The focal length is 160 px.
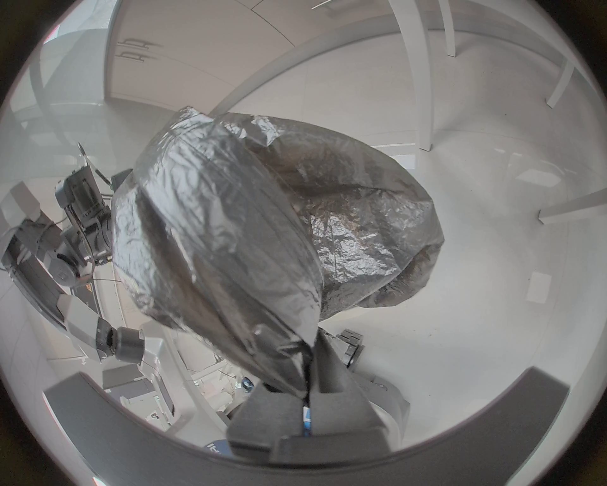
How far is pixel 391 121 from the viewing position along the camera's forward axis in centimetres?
33.4

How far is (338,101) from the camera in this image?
414 mm

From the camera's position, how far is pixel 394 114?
32.6cm

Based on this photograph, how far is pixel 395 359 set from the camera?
36.0 centimetres

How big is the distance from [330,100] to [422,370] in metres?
0.86

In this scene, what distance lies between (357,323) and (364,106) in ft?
2.04

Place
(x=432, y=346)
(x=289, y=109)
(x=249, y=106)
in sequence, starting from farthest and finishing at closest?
(x=249, y=106) → (x=289, y=109) → (x=432, y=346)

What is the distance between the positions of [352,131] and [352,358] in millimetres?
583

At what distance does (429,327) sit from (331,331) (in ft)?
0.94

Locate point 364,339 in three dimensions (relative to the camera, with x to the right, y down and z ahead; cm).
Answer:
(17.6, 27.5, 41.2)

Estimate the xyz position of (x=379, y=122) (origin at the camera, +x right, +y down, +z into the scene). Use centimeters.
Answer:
(20.7, -32.3, 35.2)

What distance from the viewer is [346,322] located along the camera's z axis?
1.450ft

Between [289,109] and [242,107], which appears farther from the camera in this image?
[242,107]

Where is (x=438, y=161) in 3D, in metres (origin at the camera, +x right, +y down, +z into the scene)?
(0.312, -0.187, 0.283)

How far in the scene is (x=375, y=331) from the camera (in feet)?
1.29

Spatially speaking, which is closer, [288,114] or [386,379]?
[386,379]

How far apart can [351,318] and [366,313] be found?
4.9cm

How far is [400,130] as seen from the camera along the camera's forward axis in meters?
0.33

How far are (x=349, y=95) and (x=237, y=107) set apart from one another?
725mm

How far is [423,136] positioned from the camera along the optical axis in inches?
9.94

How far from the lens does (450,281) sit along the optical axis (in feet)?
0.94

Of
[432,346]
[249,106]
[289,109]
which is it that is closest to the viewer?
[432,346]
